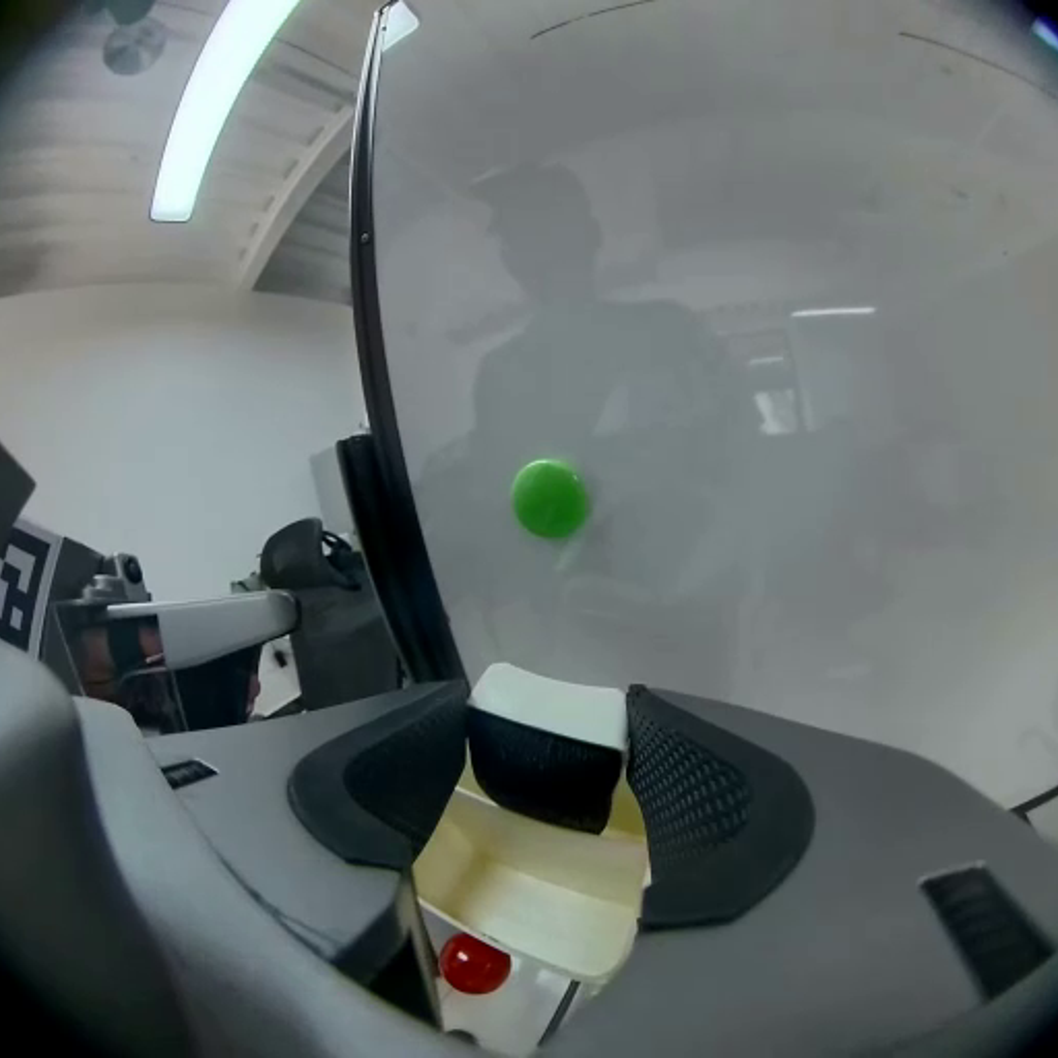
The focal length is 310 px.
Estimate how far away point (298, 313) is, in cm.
179.2
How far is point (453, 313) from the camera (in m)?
0.14
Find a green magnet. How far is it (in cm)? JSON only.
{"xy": [550, 501], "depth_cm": 14.0}
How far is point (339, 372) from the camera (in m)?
2.13
